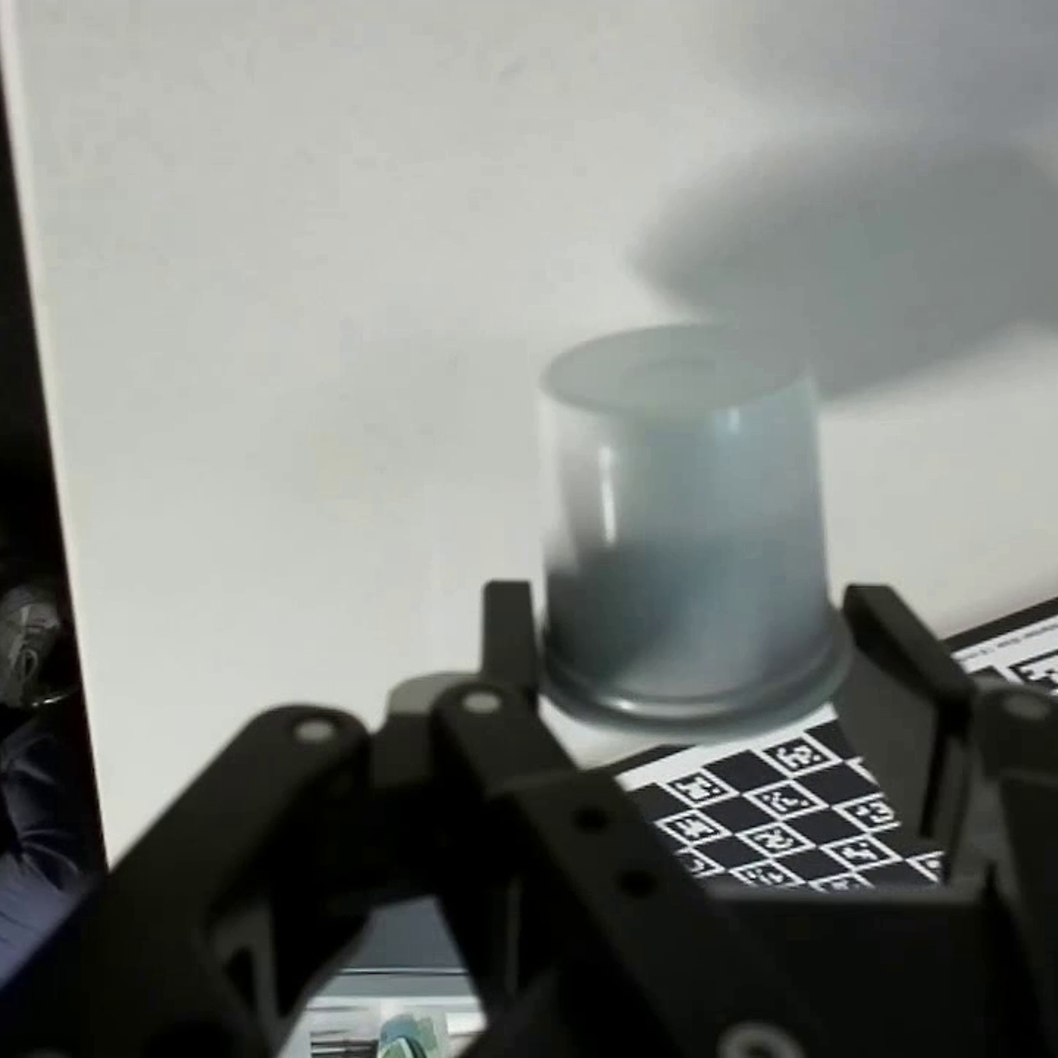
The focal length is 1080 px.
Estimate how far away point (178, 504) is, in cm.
21.7
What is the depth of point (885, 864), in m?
0.38
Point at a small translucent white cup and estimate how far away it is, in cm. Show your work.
Position in the image: (692, 634)
Edges: (696, 325), (696, 739)
Size in the image = 739 - 325 = 414 px
Real size ≈ 6.0 cm
Distance from the camera = focal length · real size / size in the image = 1080 · 6.0 / 414 = 15.7 cm
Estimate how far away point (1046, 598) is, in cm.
27.2
